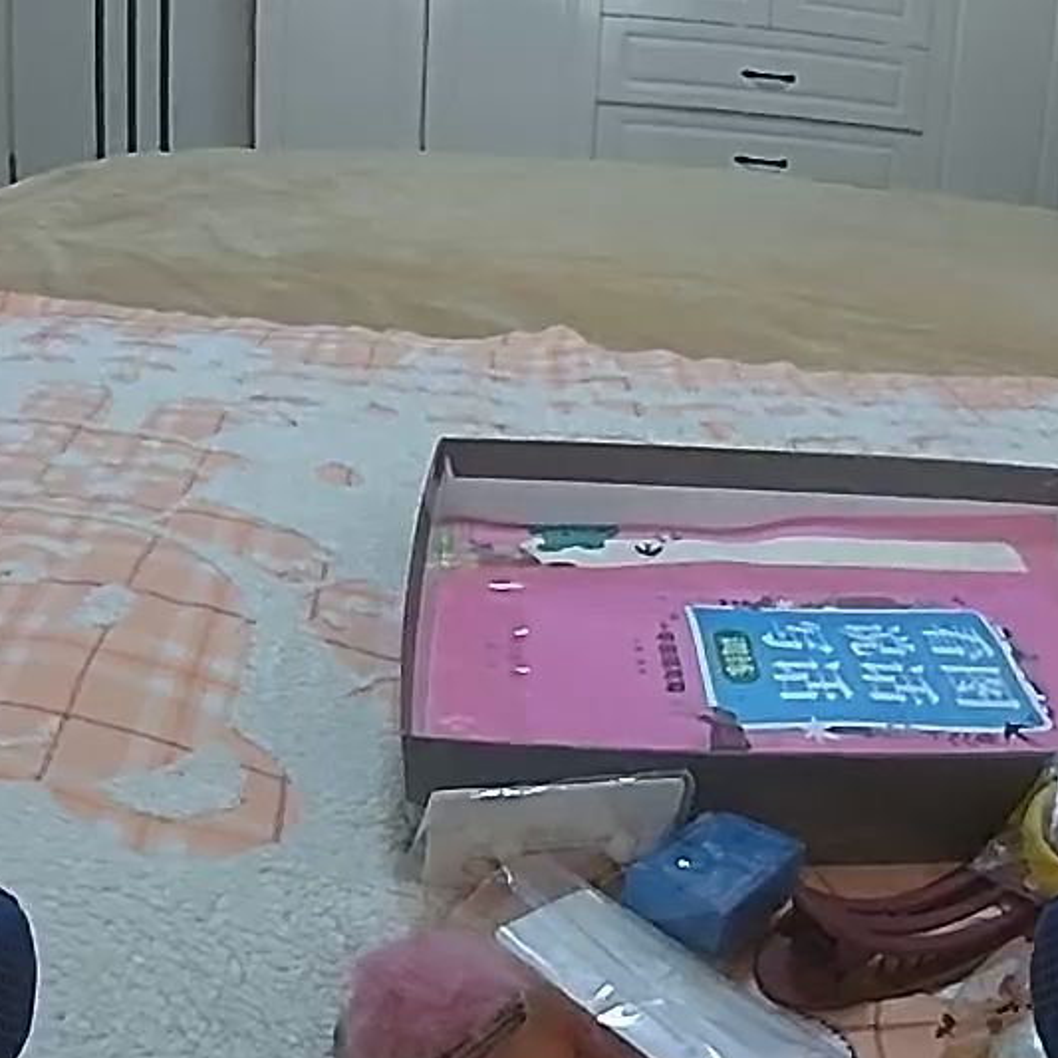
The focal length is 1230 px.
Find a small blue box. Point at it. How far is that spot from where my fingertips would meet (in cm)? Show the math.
Where the fingertips would meet: at (521, 882), depth ≈ 13.1 cm
Small blue box: at (719, 880), depth ≈ 28.6 cm
Ahead = object depth - fingertip depth = 28.6 - 13.1 = 15.5 cm
Right of the fingertips ≈ 4.7 cm
Down from the fingertips ≈ 4.2 cm
Total distance = √(ahead² + right² + down²) = √(15.5² + 4.7² + 4.2²) = 16.7 cm
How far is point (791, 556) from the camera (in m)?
0.51
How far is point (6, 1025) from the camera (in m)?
0.10
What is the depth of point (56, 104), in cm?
315.0
